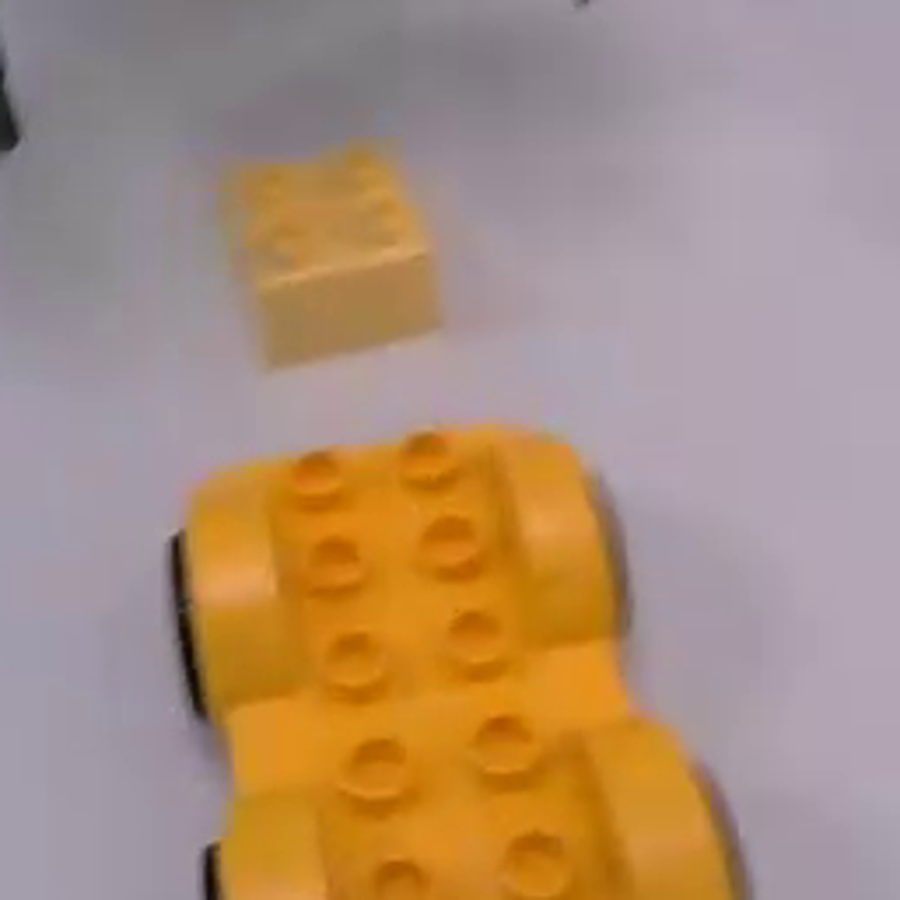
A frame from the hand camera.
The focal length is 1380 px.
Prompt: If the pale yellow block @ (x=327, y=232) and the yellow car swapped places, would the pale yellow block @ (x=327, y=232) look smaller to the camera afterward?
Response: no

Prompt: Pulled directly away from the camera, would the yellow car lead the way ahead of the pale yellow block @ (x=327, y=232)?
Response: no

Prompt: To crop away whatever lies beyond the pale yellow block @ (x=327, y=232), on the side opposite the yellow car, which edge of the image would you trim, right or left?
Response: left

Prompt: Trimming a strip off just one side edge, which side, left or right, would you crop to cut out the yellow car but keep the pale yellow block @ (x=327, y=232)?
Response: right

Prompt: If pixel rows were numbered from the bottom of the photo upward, which of the yellow car or the pale yellow block @ (x=327, y=232) would sit on a lower-numbered row?
Response: the yellow car

